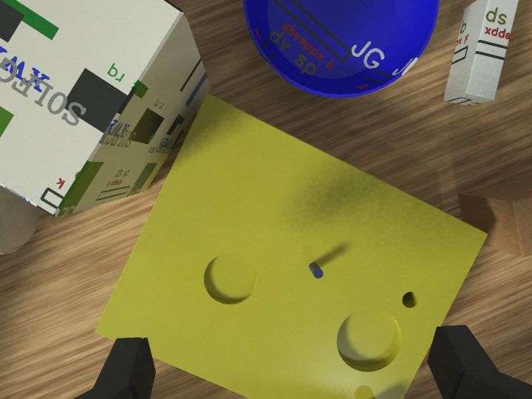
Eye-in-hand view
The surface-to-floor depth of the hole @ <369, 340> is 0.6 cm.
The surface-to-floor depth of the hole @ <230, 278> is 0.3 cm.
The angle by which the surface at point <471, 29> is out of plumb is 0 deg.
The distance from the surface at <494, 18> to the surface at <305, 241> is 15.7 cm.
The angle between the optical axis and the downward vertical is 6 deg.
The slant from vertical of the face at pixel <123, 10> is 90 deg.
